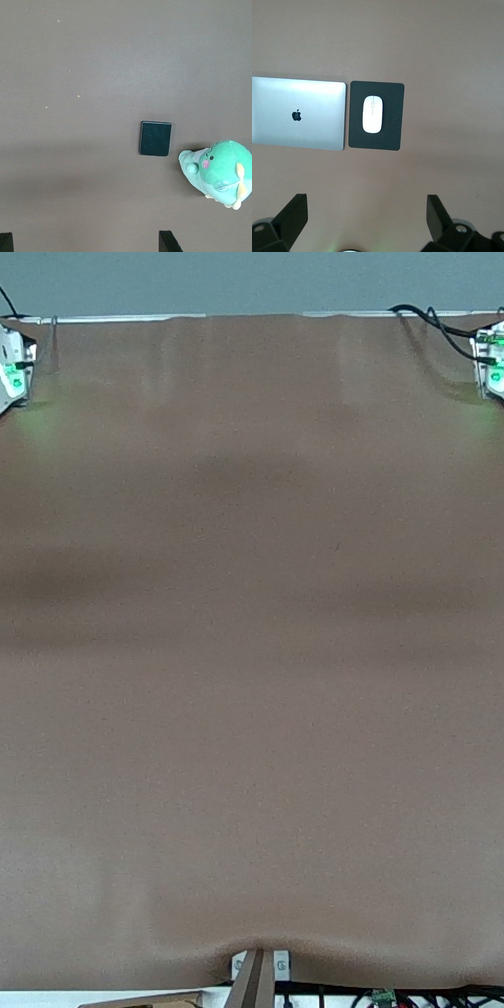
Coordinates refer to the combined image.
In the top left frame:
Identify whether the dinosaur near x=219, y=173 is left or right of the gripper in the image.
right
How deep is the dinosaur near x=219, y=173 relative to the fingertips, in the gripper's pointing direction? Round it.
~29 cm
